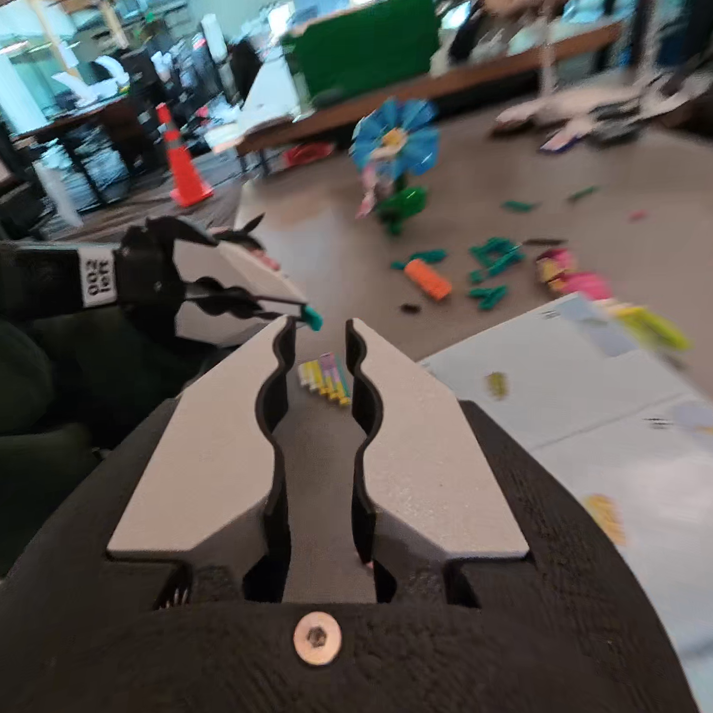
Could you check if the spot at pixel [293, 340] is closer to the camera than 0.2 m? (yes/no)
Yes
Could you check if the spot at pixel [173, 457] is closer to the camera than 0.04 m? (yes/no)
No
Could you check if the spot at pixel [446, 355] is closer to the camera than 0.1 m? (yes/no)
No
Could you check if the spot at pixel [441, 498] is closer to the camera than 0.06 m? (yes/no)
No
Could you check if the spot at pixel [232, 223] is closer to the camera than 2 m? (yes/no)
No
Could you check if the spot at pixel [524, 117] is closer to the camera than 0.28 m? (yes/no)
No
